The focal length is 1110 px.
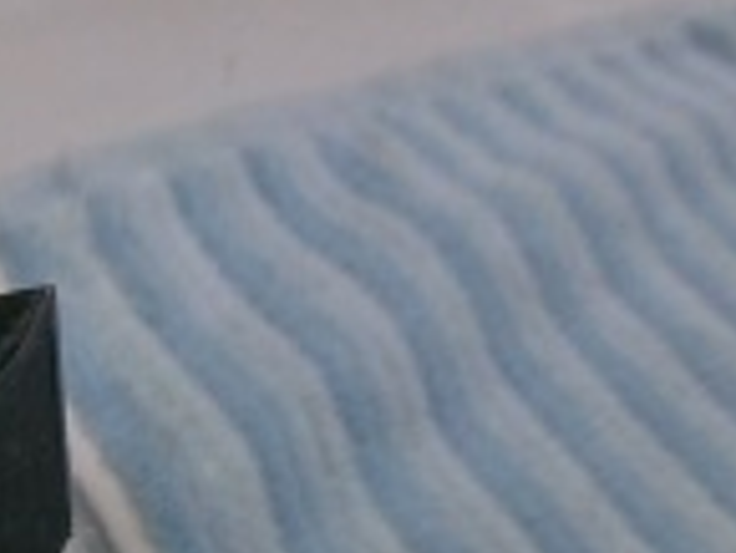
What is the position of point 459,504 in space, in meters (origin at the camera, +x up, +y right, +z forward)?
(-0.039, 0.015, 0.187)

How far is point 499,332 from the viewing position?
21.8 centimetres

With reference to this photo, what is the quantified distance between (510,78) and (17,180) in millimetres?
128

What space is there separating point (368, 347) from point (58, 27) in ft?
0.367

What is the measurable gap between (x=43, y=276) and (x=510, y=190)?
0.348ft

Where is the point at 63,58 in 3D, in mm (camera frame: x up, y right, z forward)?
(49, -69, 247)

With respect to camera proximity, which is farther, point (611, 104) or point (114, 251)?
point (611, 104)

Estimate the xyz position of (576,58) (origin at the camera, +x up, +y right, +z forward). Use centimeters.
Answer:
(5.8, 5.5, 29.7)

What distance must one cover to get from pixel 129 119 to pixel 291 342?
69 millimetres

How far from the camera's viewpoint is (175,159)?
23.1 centimetres

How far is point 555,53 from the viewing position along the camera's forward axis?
0.296 metres

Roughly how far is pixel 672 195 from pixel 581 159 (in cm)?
2.3

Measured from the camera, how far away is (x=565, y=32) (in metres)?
0.304

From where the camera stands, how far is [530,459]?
0.198m

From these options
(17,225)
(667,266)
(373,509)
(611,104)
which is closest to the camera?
(373,509)

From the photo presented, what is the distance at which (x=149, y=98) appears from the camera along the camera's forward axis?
244 millimetres

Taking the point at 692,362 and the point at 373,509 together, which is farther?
the point at 692,362

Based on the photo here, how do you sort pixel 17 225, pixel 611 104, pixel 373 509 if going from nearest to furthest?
pixel 373 509 → pixel 17 225 → pixel 611 104

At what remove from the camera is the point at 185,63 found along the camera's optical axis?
0.839 feet

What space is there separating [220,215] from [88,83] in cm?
4.8

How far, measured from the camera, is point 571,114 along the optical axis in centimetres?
27.7

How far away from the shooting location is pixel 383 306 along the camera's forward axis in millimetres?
216

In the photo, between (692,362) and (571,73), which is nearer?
(692,362)
